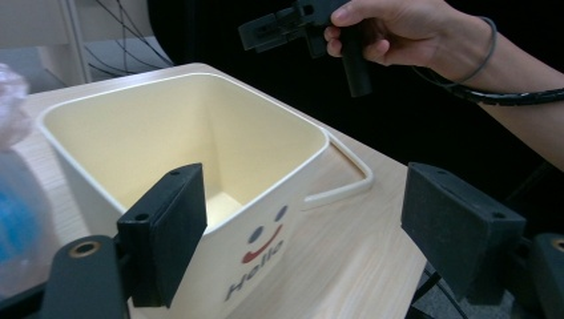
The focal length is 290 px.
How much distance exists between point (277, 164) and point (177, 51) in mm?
1545

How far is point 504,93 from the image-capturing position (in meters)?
0.284

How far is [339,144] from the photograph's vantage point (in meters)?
0.492

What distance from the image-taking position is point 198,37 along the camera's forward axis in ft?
4.918

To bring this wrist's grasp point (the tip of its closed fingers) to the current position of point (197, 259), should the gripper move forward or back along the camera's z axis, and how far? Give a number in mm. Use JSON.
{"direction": "forward", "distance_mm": 23}

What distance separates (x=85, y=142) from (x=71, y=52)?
1743mm

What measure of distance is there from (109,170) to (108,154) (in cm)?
1.5

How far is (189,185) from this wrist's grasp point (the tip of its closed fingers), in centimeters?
4.7

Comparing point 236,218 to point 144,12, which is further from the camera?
point 144,12

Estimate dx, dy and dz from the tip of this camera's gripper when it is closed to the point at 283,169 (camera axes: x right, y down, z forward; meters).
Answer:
(-0.008, 0.002, 0.163)

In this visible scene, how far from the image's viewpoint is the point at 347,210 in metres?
0.378

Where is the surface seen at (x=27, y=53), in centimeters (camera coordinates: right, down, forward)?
(-179.4, -74.7, 201.9)

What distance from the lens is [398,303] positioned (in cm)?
28.6

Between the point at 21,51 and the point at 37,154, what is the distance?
7.916 feet

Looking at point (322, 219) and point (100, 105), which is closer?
point (100, 105)

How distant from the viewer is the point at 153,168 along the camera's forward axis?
28.1 centimetres

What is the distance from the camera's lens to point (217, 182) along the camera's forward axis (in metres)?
0.349

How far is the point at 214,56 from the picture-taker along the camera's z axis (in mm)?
1490

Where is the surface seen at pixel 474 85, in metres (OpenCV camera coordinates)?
(0.199, -0.077, 0.297)

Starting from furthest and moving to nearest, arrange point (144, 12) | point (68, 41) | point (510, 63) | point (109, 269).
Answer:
point (144, 12) > point (68, 41) > point (510, 63) > point (109, 269)

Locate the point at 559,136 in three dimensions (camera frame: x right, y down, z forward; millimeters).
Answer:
(276, -23, 285)

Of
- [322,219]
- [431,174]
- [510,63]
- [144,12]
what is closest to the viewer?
[431,174]

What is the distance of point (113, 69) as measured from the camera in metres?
2.055

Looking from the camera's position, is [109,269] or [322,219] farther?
[322,219]

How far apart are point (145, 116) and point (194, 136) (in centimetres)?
6.2

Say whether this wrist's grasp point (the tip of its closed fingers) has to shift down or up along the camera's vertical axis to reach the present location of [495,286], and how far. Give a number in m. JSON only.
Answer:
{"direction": "down", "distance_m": 0.022}

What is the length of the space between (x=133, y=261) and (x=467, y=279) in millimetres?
79
